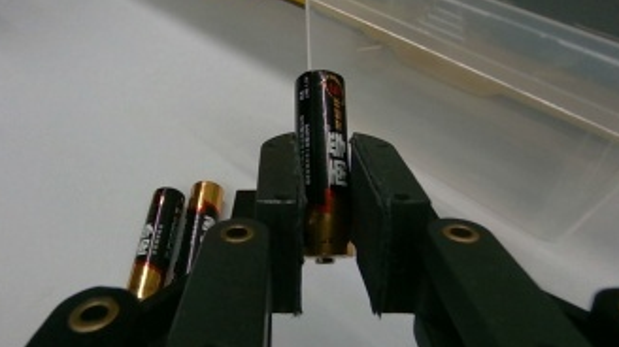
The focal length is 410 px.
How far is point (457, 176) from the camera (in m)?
0.189
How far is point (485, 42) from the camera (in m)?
0.101
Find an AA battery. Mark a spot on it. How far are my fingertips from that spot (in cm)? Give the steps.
Where the fingertips would meet: at (320, 174), depth ~ 11.2 cm
AA battery: at (151, 263), depth ~ 15.9 cm
Forward = object depth - fingertip depth = 15.9 - 11.2 = 4.7 cm
Right of the fingertips ~ -6.2 cm
Down from the fingertips ~ 3.8 cm
Straight-line distance = sqrt(forward**2 + right**2 + down**2) = sqrt(4.7**2 + (-6.2)**2 + 3.8**2) = 8.7 cm
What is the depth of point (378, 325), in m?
0.149
